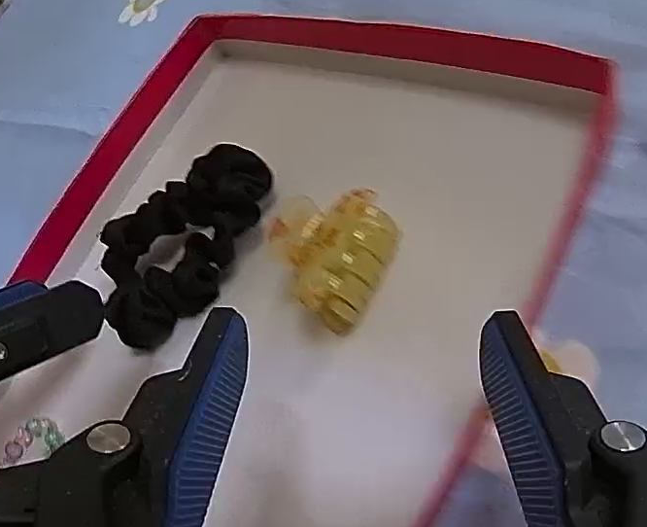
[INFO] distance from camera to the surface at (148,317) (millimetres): 222
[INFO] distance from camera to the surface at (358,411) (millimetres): 184
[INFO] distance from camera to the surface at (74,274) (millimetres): 275
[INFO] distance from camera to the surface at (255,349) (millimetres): 211
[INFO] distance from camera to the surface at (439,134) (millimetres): 213
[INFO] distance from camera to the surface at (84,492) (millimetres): 70
